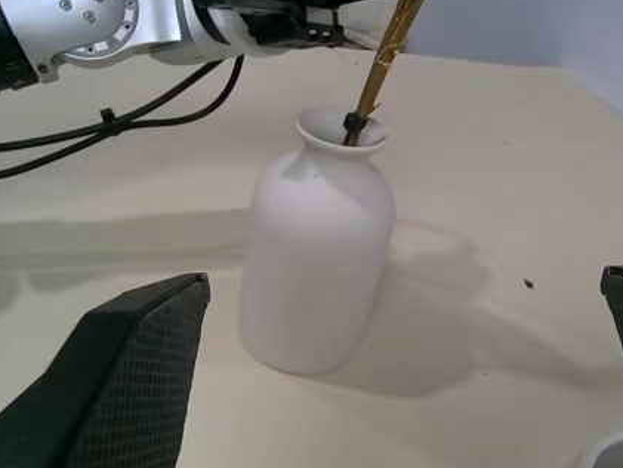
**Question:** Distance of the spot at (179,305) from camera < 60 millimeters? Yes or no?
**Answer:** no

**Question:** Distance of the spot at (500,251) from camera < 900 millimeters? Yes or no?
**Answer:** yes

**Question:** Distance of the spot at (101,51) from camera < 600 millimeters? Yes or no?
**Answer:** yes

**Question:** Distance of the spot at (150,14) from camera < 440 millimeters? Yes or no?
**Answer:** yes

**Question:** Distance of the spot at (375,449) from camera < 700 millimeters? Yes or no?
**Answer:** yes

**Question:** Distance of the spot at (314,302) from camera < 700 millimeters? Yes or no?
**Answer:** yes

